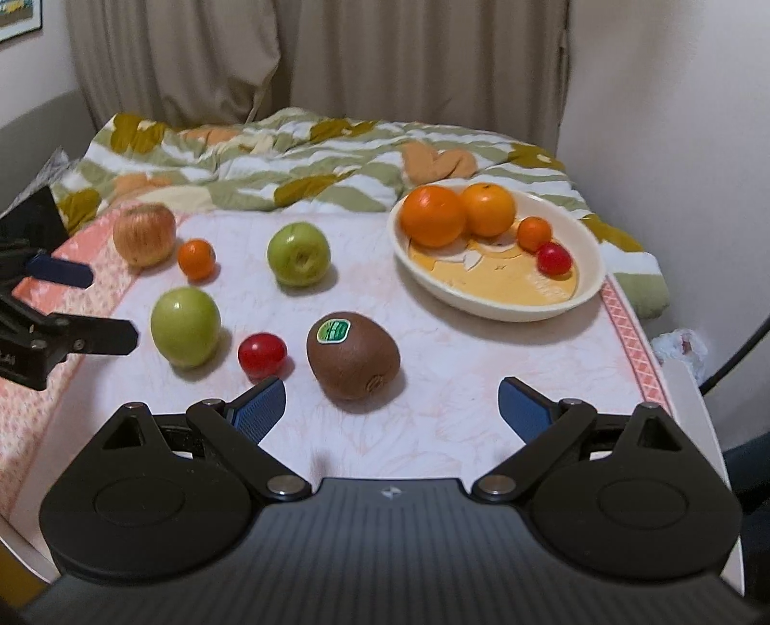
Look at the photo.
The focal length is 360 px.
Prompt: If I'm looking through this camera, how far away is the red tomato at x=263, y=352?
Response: 21.5 cm

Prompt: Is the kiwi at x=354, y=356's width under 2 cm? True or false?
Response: false

